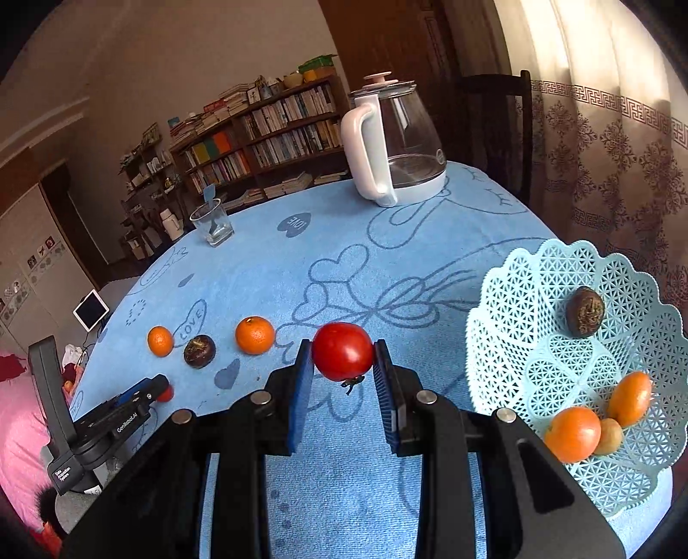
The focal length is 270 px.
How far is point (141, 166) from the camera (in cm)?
223.3
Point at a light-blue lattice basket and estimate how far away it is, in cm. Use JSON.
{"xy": [524, 361], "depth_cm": 16.0}
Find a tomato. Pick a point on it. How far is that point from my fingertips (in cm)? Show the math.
Where the fingertips would meet: at (343, 354), depth: about 12.9 cm
Tomato: at (342, 348), depth: about 11.1 cm
Ahead = object depth - fingertip depth = 11.1 - 12.9 = -1.8 cm
Right of the fingertips: about 0.0 cm
Down from the fingertips: about -0.8 cm
Total distance = sqrt(ahead^2 + right^2 + down^2) = sqrt((-1.8)^2 + 0.0^2 + (-0.8)^2) = 2.0 cm
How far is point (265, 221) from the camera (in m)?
0.488
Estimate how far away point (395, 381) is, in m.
0.089
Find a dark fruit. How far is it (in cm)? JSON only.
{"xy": [199, 352], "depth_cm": 24.9}
